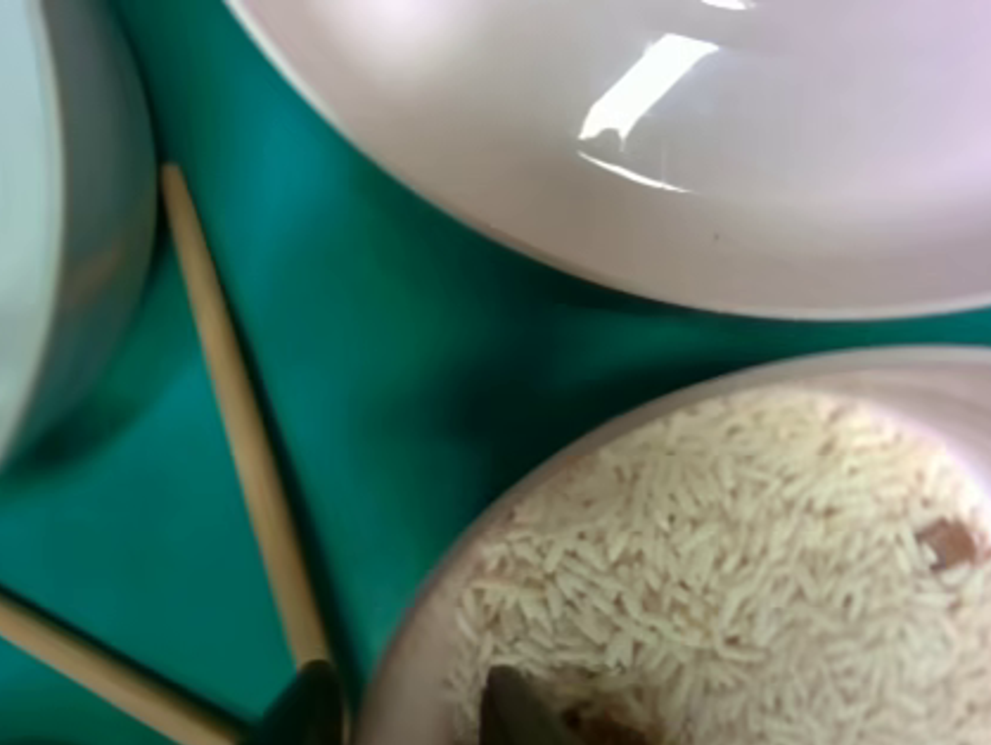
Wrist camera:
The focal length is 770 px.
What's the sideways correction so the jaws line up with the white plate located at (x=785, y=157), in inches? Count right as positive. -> 2.1
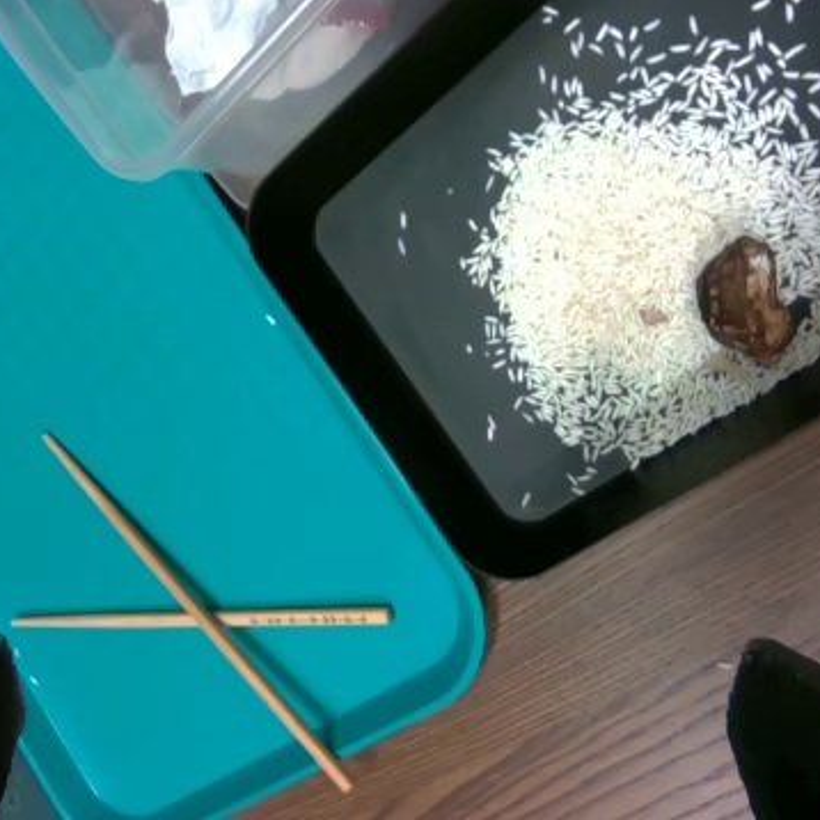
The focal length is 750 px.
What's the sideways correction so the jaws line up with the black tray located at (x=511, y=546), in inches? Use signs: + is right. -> 2.3
